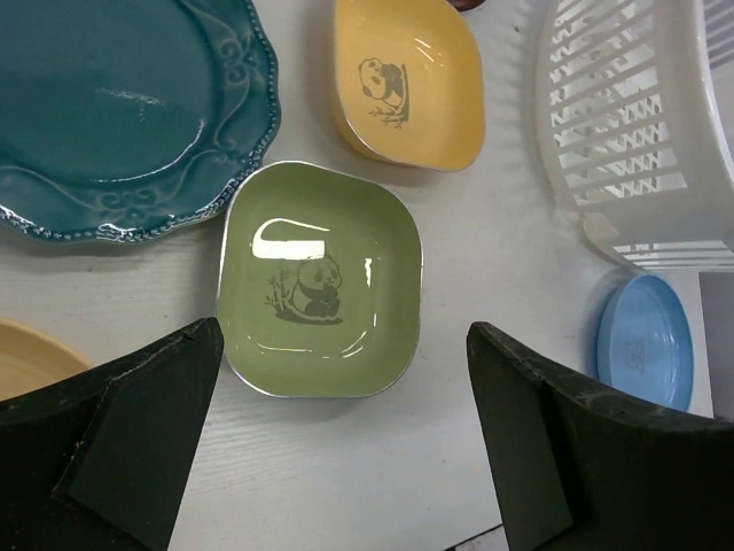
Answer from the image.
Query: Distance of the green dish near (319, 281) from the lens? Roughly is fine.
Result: About 314 mm.
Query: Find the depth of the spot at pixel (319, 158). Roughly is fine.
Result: About 325 mm.
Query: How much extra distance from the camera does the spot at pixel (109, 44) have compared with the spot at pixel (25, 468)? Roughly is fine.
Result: About 185 mm.
